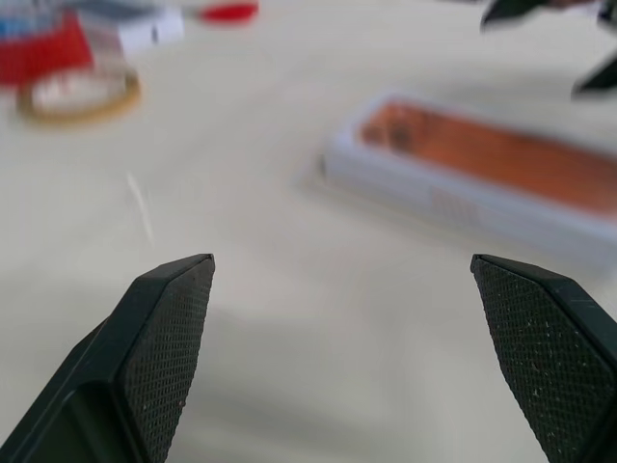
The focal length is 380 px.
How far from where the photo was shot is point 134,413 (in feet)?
0.19

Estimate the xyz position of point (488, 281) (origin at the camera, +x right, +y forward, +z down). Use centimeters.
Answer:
(4.5, 9.4, 1.2)

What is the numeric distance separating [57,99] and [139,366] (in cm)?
40.0

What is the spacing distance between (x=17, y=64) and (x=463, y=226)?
0.44m

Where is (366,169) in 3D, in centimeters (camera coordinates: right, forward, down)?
(3.8, 24.9, -4.1)

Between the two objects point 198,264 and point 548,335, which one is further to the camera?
point 198,264

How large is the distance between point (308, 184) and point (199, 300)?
17.7 centimetres

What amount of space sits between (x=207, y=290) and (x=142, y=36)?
1.564 ft

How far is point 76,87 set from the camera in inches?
14.91

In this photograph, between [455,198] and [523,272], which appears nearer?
[523,272]

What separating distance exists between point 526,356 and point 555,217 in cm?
15.9

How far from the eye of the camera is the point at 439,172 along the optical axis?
9.23 inches

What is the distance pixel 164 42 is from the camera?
0.49 meters

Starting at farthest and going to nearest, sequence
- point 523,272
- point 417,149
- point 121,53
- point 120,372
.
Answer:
point 121,53, point 417,149, point 523,272, point 120,372

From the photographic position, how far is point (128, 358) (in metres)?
0.06

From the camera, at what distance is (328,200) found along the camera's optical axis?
24.8 cm

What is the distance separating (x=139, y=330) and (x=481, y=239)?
0.20 metres

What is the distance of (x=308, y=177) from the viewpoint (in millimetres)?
266

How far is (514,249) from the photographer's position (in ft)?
0.70

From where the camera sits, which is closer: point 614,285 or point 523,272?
point 523,272

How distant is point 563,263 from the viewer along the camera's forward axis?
20.7 centimetres

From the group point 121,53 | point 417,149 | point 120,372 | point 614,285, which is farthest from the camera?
point 121,53

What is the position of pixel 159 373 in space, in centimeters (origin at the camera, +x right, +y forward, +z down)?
(-2.6, 6.7, 2.5)
